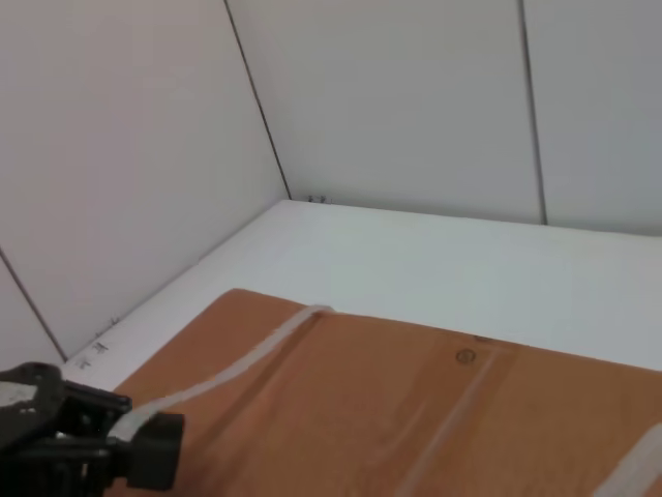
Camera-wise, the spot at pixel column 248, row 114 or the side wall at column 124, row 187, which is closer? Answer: side wall at column 124, row 187
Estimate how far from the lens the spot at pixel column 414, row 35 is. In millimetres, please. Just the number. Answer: 693
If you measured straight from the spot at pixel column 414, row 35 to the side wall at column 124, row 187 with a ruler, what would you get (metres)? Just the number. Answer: 0.396
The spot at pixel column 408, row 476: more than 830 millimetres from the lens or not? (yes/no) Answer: No
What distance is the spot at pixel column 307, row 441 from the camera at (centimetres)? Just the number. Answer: 49.3
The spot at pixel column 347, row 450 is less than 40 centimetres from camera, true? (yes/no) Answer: No
